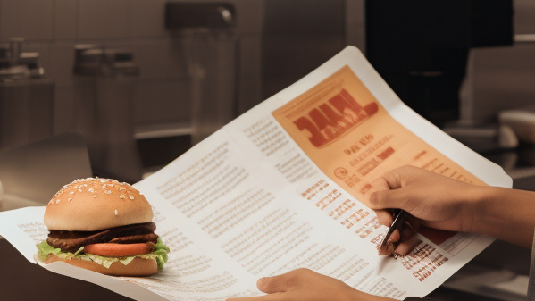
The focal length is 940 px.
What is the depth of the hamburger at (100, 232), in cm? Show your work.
Opposite edges: (39, 255), (163, 256)
True size ≈ 15.5 cm
Size in pixels = √((163 − 39)² + (256 − 255)²) = 124 px
Distance = focal length × true size ÷ size in pixels = 940 × 15.5 ÷ 124 = 117.5 cm
